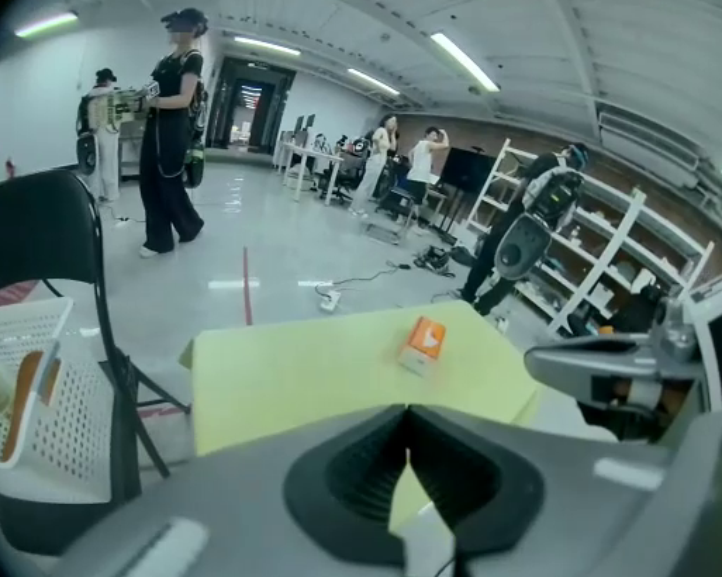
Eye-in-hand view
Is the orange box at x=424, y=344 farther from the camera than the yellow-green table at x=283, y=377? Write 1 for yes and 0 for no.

1

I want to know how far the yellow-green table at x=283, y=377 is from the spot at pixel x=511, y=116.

4.88 meters

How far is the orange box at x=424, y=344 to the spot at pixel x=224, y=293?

1.17 meters

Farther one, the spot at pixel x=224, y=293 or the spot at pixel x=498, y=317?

the spot at pixel x=498, y=317

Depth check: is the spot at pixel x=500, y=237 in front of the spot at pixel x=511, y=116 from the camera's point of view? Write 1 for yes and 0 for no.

1

